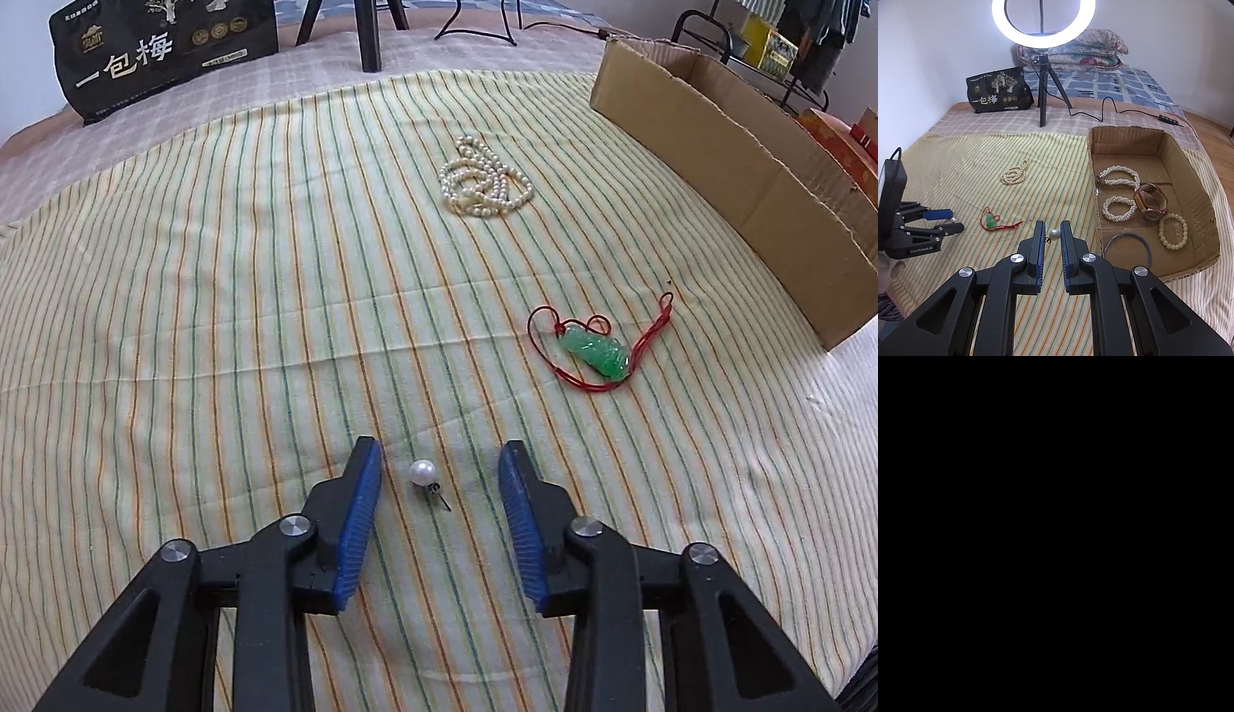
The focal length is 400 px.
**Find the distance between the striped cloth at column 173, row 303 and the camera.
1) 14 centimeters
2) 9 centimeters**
1)

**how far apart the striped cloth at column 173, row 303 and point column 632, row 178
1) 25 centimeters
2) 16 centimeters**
1)

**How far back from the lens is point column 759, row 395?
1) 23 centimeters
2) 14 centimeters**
2)

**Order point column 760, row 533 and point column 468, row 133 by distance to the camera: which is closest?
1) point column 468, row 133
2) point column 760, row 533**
2)

